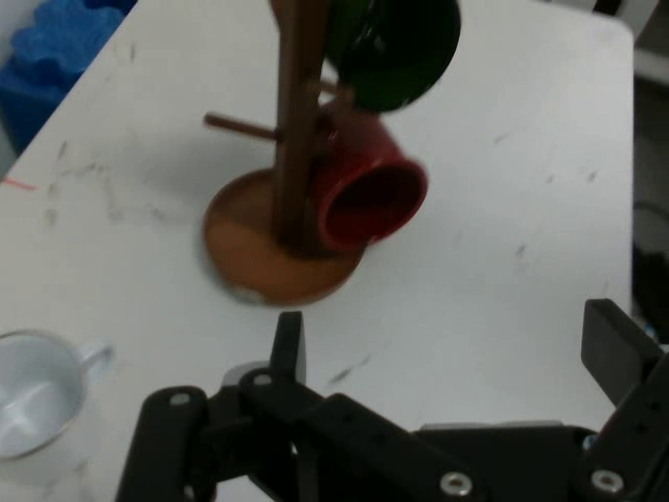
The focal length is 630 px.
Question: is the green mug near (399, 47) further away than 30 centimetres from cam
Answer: yep

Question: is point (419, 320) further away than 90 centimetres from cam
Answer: nope

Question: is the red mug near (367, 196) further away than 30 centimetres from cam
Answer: yep

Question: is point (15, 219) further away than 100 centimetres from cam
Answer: nope

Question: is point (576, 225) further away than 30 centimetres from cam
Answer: yep

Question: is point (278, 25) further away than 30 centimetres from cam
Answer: yep

